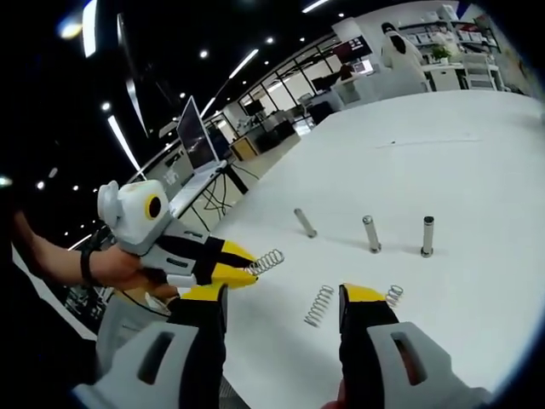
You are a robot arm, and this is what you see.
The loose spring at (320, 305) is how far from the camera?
0.196 m
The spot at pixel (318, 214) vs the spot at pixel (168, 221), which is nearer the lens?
the spot at pixel (168, 221)
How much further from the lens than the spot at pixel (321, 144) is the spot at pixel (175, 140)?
4.446 m
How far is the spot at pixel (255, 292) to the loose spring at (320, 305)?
0.118 m
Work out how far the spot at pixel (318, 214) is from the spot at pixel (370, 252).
0.143 m
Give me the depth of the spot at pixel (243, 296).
0.274 m
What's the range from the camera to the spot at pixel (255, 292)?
0.270 m
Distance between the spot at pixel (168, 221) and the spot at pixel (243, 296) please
0.173 m
